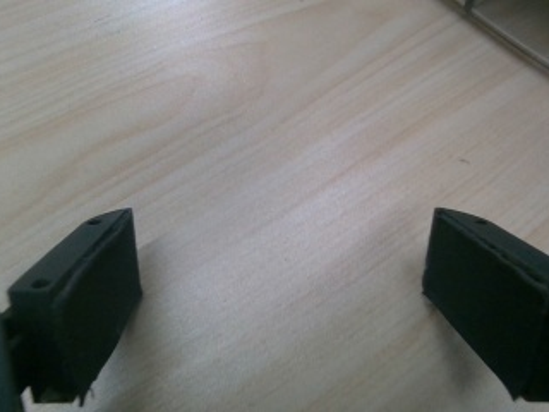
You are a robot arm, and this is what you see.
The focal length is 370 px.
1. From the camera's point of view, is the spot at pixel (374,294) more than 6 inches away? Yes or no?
No
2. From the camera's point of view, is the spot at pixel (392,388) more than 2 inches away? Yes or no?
Yes
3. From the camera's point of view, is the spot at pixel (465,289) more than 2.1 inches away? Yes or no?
Yes
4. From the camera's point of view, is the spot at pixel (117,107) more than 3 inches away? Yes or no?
Yes
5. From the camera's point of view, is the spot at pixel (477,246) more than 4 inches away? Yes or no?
No
